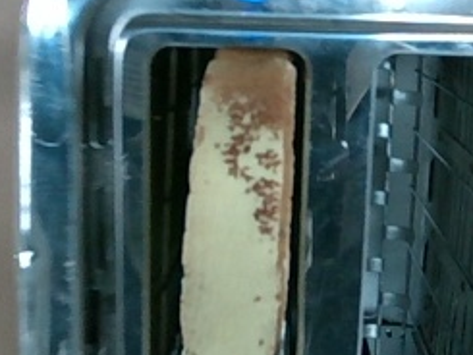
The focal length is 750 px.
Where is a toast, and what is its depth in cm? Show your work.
Position in the image: (238, 222)
Edge pixels: (185, 216), (289, 222)
Apparent size = √((289 - 185)² + (222 - 216)²) = 104 px
True size ≈ 1.8 cm
Depth = focal length × true size / apparent size = 750 × 1.8 / 104 = 13.0 cm
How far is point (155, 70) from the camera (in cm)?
17.4
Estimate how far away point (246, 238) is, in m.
0.13
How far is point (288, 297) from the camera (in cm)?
18.1
